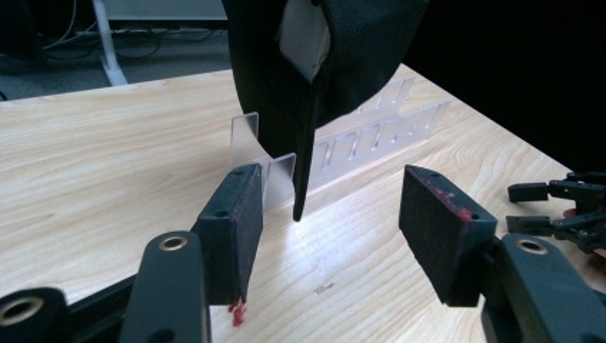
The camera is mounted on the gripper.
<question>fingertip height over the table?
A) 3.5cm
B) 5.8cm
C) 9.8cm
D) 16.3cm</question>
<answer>D</answer>
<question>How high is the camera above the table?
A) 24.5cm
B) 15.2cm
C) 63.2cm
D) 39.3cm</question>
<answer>A</answer>
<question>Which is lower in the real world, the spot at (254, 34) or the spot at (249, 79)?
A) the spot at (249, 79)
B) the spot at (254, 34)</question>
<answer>A</answer>
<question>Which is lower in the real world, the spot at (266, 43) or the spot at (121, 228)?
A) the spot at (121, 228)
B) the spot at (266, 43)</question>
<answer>A</answer>
